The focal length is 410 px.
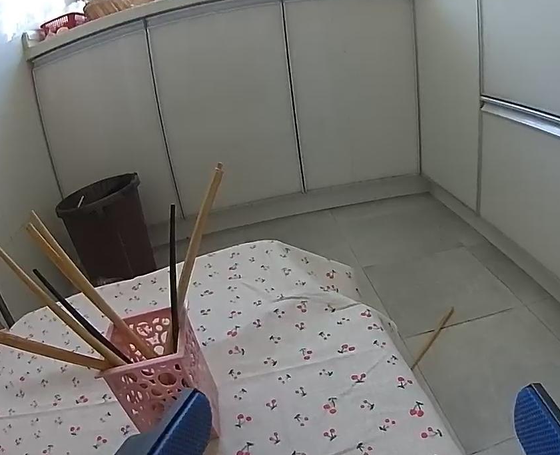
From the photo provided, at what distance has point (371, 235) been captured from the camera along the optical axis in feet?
3.916

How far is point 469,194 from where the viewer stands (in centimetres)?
103.2

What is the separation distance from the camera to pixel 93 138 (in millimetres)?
1199

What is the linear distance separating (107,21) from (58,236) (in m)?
0.661

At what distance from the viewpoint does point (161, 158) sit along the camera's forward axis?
4.124 ft

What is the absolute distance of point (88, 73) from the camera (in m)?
1.117

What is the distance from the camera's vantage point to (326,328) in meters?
0.441

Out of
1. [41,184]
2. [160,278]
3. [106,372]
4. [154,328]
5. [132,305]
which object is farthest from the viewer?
[41,184]

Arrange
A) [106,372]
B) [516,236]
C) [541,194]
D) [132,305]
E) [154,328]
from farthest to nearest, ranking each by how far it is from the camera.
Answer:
[516,236]
[541,194]
[132,305]
[154,328]
[106,372]

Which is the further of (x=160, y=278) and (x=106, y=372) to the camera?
(x=160, y=278)

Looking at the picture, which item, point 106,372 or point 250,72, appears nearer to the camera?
point 106,372

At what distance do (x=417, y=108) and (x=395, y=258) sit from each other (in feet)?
1.784

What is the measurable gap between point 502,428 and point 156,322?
0.537 meters

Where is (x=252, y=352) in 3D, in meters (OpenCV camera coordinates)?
(-0.032, 0.131, 0.422)

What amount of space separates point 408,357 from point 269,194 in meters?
0.776

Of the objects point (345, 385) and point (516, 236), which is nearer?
point (345, 385)

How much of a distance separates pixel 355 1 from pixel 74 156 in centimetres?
98.7

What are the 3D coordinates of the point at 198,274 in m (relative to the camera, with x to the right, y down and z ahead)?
(-0.121, 0.065, 0.593)

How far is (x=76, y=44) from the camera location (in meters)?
1.074

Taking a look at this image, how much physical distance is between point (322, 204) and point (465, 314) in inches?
27.29

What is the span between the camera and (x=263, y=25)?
112.7cm

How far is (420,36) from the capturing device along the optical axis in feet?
3.723

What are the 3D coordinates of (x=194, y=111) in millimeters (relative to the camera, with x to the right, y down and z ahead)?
(-269, -355, 1211)
